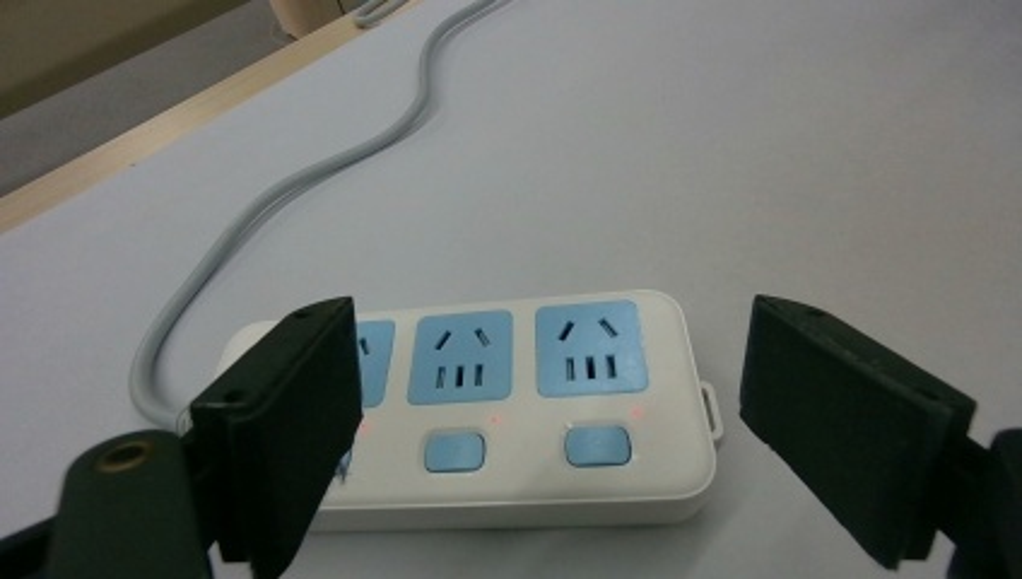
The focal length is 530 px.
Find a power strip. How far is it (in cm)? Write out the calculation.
Position in the image: (541, 425)
Edges: (513, 303), (519, 527)
Size in the image = √((519 - 513)² + (527 - 303)²) = 224 px
True size ≈ 7.3 cm
Depth = focal length · true size / size in the image = 530 · 7.3 / 224 = 17.3 cm
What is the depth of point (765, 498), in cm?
16.0
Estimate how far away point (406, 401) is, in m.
0.171
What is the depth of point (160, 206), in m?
0.313
